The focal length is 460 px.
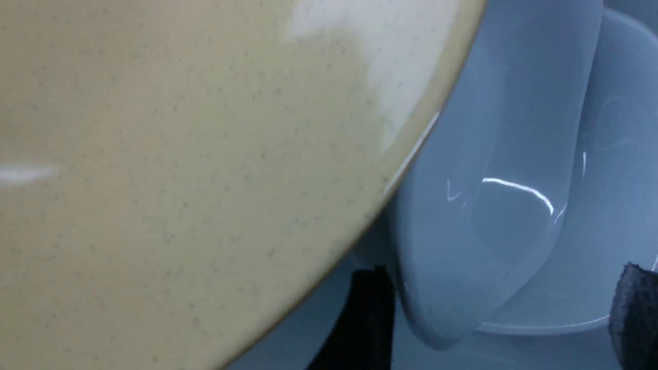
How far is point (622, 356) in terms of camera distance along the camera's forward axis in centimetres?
10.3

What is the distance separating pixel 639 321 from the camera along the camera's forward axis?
0.097 metres

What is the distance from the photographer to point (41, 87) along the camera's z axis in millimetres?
151

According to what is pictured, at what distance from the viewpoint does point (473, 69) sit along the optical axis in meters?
0.191

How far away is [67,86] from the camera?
0.152m
